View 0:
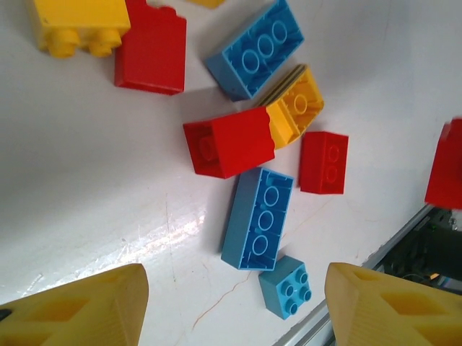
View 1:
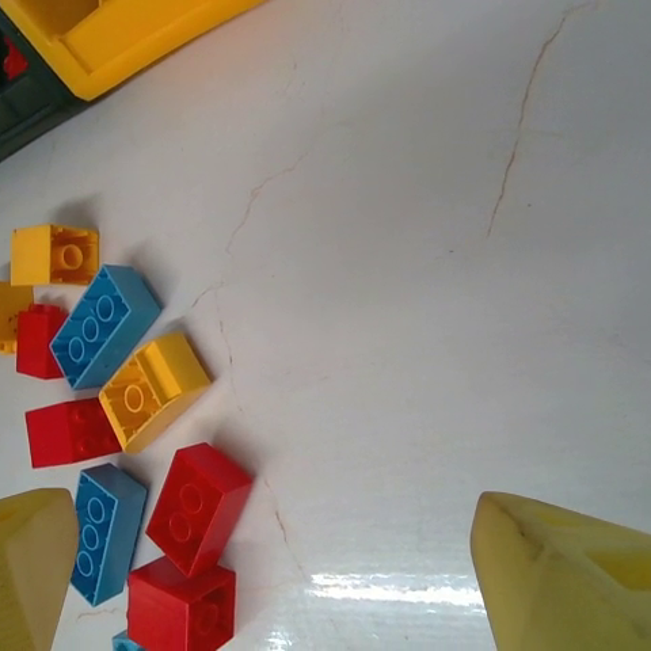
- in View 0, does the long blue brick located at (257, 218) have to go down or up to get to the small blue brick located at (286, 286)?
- down
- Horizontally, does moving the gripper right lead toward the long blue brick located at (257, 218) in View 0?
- yep
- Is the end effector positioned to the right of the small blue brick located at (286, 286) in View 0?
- nope
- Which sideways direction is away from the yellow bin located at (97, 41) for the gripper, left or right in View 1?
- right
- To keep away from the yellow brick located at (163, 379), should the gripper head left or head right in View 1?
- right
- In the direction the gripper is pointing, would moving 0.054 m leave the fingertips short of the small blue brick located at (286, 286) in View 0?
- yep
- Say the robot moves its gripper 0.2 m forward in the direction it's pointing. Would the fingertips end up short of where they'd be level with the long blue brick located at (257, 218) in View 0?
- nope
